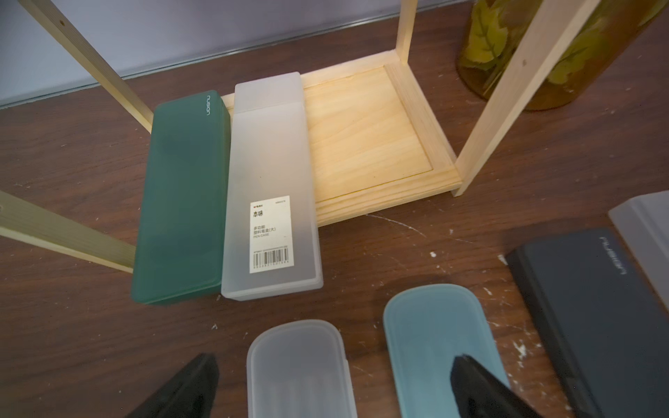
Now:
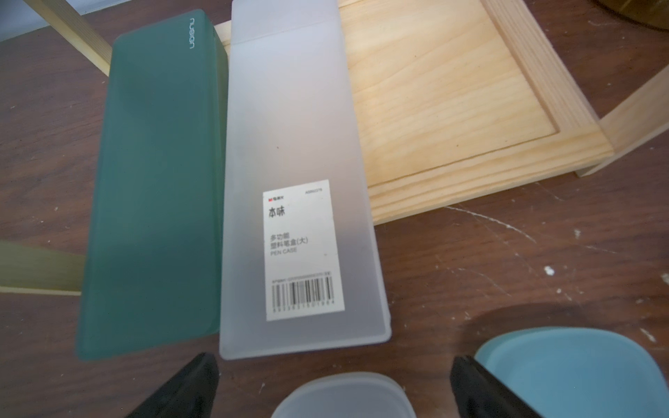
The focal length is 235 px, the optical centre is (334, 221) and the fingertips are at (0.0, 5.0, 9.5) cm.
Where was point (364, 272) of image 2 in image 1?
[306, 245]
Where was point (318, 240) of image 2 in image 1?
[281, 229]
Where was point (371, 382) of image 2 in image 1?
[315, 321]
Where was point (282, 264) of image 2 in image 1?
[260, 242]
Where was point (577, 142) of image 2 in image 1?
[442, 175]
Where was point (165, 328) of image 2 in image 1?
[187, 282]
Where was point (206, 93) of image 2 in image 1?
[216, 143]
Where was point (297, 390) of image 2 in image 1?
[266, 331]
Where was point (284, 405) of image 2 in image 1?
[257, 340]
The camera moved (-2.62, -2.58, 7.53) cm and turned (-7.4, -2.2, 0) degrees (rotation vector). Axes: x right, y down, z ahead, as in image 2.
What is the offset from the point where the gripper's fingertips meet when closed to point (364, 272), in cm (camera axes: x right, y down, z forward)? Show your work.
In image 1: (306, 245)
Lens distortion: small
Without the rotation = (306, 245) rotated by (7.4, 2.2, 0) degrees = (315, 215)
Disparity in y = 215 - 272 = -57 px
Pixels from centre = 215 - 221 = -6 px
Depth = (focal length × move down - pixels from centre × move ahead) / disparity = (235 × (-2.58) - (-6) × 7.53) / (-57) = (-606.3 - (-45.18)) / (-57) = -561.12 / (-57) = 9.8 cm
Right of the camera = (x - centre x) × depth / focal length = (364 - 334) × 9.8 / 235 = 1.3 cm
Down from the camera = (y - centre y) × depth / focal length = (272 - 221) × 9.8 / 235 = 2.1 cm
Offset = (right, down, depth) - fingertips = (1.3, 2.1, 9.8) - (0.0, 5.0, 9.5) = (1.3, -2.9, 0.3) cm
Would the fingertips close on that exact spot? no
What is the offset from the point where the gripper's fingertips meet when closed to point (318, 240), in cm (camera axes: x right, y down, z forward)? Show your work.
In image 1: (281, 229)
Lens distortion: small
Without the rotation = (281, 229) rotated by (7.4, 2.2, 0) degrees = (290, 199)
Disparity in y = 199 - 240 = -41 px
Pixels from centre = 199 - 221 = -22 px
Depth = (focal length × move down - pixels from centre × move ahead) / disparity = (235 × (-2.58) - (-22) × 7.53) / (-41) = (-606.3 - (-165.66)) / (-41) = -440.64 / (-41) = 10.7 cm
Right of the camera = (x - centre x) × depth / focal length = (318 - 334) × 10.7 / 235 = -0.7 cm
Down from the camera = (y - centre y) × depth / focal length = (240 - 221) × 10.7 / 235 = 0.9 cm
Offset = (right, down, depth) - fingertips = (-0.7, 0.9, 10.7) - (0.0, 5.0, 9.5) = (-0.7, -4.1, 1.2) cm
Would the fingertips close on that exact spot? no
